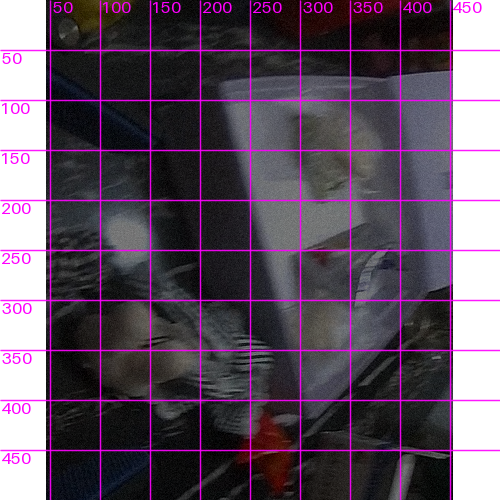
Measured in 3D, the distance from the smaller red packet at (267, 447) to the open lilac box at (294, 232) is 171 millimetres.
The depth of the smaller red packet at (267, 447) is 268 millimetres.
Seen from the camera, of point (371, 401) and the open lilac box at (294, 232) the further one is point (371, 401).
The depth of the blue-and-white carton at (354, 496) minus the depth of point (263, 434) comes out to 43 millimetres.
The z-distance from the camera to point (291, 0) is 300 millimetres.
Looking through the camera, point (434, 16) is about 349 millimetres away.
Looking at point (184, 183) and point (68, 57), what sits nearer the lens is point (68, 57).
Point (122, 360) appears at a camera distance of 189 millimetres.
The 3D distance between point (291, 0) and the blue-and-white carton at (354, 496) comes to 434 millimetres.
